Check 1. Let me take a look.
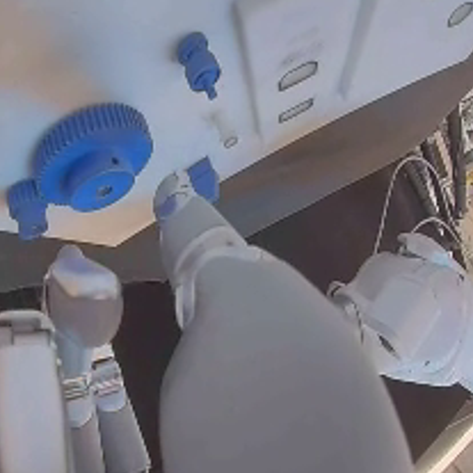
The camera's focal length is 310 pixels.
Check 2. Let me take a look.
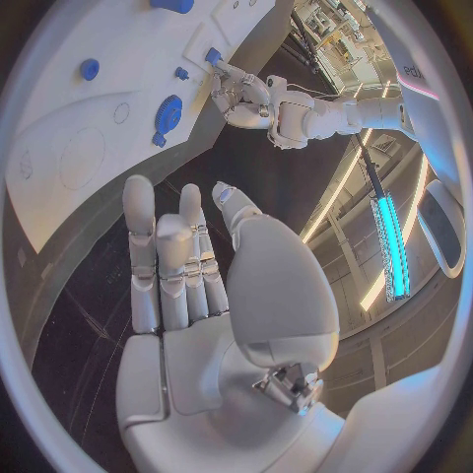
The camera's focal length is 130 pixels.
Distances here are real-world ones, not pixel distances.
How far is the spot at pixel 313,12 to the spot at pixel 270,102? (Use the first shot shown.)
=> 59 mm.
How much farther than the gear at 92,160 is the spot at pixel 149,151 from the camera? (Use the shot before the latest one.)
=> 27 mm.
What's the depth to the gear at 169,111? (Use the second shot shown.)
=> 170 mm.
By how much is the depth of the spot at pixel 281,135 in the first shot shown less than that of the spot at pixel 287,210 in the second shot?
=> 1023 mm.
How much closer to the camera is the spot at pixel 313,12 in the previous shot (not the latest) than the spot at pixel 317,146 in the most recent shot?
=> 886 mm.
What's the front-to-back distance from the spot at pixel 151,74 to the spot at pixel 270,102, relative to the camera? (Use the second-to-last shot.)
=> 55 mm.
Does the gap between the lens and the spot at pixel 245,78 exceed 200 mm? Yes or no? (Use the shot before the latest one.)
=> No.
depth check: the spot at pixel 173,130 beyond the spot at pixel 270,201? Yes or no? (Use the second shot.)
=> No.
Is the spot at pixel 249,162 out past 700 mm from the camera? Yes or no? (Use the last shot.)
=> Yes.
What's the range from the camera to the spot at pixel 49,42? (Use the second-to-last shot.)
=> 83 mm.
